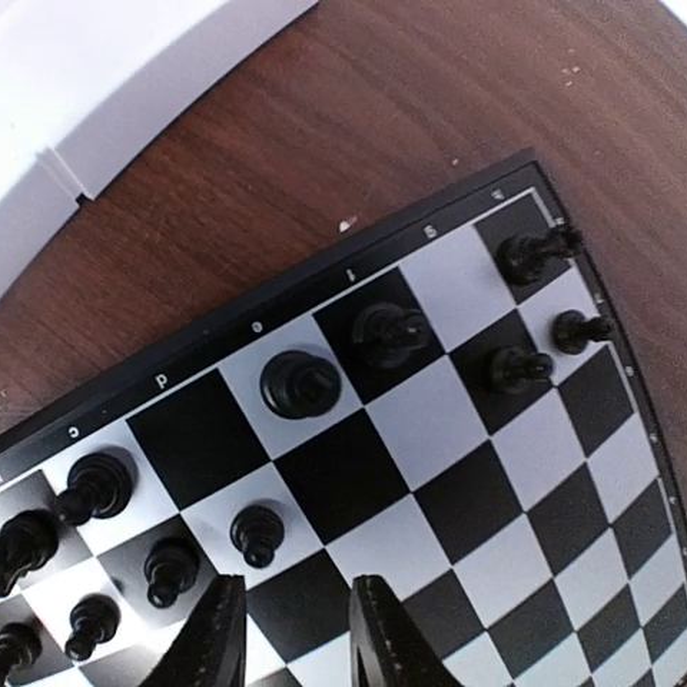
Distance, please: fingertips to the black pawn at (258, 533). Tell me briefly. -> The gap between the jaw tips and the black pawn at (258, 533) is about 3.9 centimetres.
